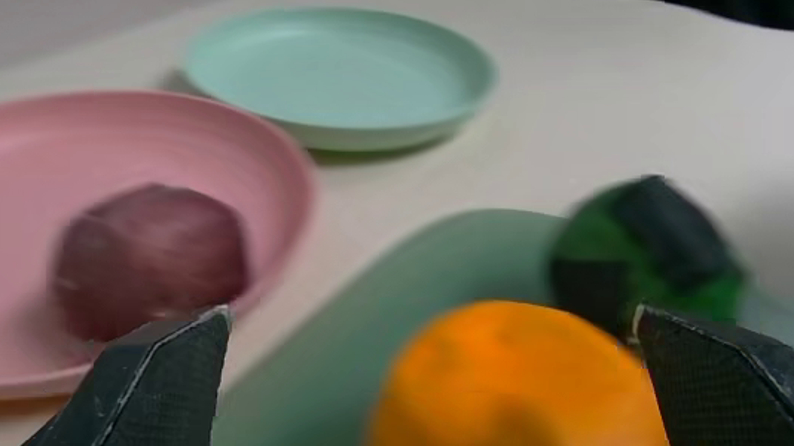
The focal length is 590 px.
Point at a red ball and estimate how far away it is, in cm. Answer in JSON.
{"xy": [156, 251], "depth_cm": 18.6}
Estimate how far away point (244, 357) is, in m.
0.213
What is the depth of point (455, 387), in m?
0.129
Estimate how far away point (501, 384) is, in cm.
13.0
